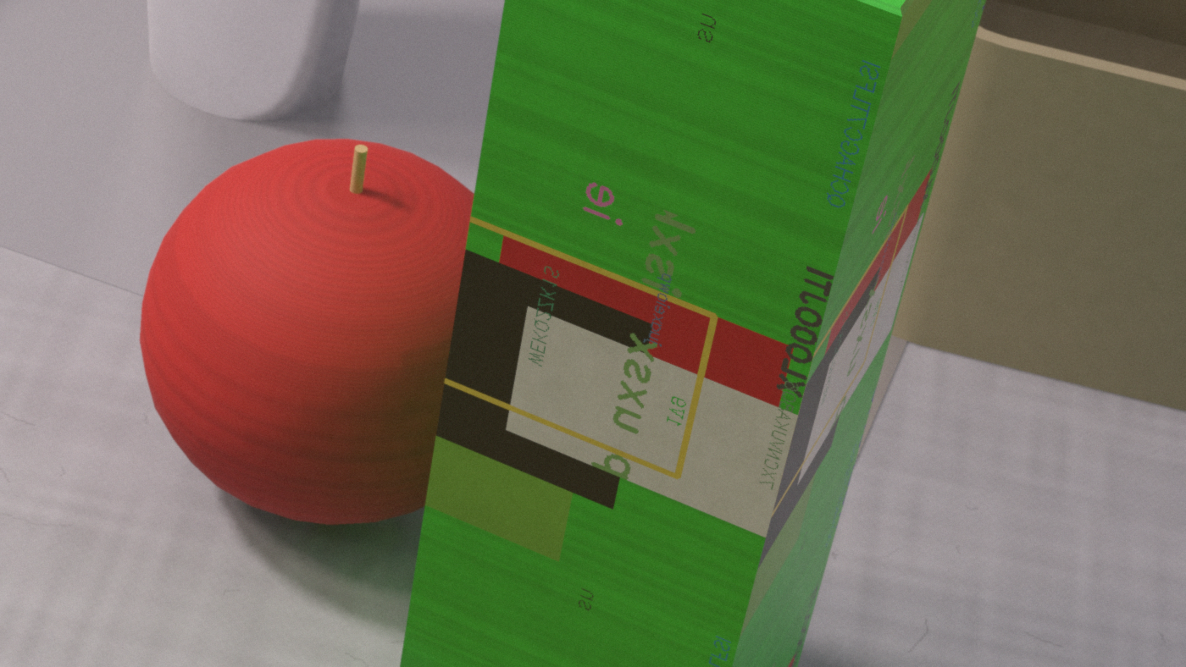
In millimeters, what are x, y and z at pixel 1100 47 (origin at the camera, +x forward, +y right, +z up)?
(796, 136, 77)

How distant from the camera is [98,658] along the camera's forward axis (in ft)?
1.91

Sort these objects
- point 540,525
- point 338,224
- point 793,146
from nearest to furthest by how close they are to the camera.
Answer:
point 793,146
point 540,525
point 338,224

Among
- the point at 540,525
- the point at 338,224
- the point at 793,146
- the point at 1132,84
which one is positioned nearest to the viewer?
the point at 793,146

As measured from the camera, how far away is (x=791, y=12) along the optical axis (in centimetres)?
43.7

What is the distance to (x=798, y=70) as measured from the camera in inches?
17.43

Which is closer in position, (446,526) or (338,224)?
(446,526)

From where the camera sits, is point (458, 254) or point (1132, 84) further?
point (1132, 84)

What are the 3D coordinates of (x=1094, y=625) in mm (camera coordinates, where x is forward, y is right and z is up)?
(630, 106, -62)

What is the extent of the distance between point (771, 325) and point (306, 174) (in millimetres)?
147

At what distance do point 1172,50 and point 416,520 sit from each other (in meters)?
0.29

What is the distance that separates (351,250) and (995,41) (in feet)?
0.51

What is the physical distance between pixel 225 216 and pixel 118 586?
78mm

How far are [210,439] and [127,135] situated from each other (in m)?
0.15

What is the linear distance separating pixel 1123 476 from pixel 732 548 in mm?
192

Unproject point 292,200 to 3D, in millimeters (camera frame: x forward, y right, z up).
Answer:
(582, -59, 26)

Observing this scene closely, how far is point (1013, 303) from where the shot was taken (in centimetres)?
68.0

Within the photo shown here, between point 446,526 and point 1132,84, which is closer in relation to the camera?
point 446,526

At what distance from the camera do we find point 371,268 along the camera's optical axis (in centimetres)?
57.3

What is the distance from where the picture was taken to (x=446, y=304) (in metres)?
0.58

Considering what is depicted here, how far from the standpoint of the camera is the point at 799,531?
533 millimetres

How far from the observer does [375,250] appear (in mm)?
575

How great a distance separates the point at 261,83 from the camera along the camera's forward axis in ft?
2.33
